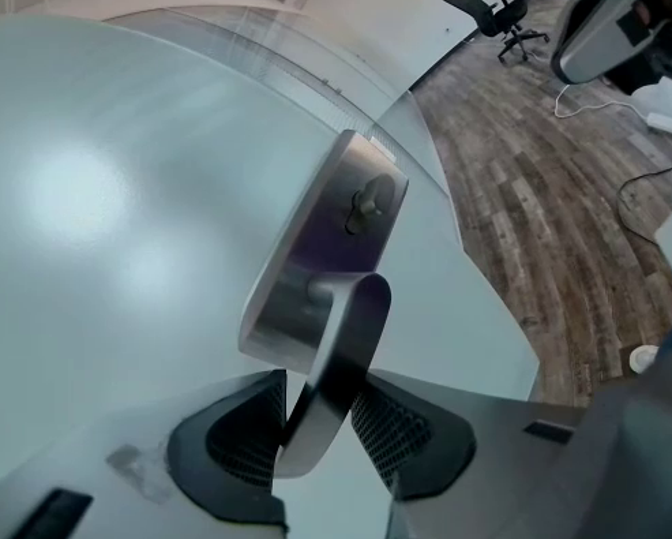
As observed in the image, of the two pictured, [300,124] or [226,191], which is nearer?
[226,191]

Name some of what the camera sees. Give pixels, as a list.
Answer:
- handle plate [330,244]

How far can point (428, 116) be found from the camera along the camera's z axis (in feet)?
7.12

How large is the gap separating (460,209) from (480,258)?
17.59 inches

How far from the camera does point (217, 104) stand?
1.596 feet

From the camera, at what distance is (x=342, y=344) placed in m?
0.08

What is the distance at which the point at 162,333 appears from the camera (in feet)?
0.90

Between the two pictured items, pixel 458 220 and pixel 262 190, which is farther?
pixel 458 220

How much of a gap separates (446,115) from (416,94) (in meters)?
1.35

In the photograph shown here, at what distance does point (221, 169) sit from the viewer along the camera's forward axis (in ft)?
1.42

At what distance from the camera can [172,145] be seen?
0.36 metres

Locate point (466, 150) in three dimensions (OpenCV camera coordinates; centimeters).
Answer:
(114.4, -101.2, 150.0)

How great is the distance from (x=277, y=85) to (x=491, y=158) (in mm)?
1530

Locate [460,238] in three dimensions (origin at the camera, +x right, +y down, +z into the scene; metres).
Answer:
(0.820, -0.205, 1.265)

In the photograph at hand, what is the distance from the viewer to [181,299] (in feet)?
1.03

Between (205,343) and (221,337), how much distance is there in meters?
0.03

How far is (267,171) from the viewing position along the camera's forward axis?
521 millimetres

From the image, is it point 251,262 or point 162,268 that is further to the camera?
point 251,262
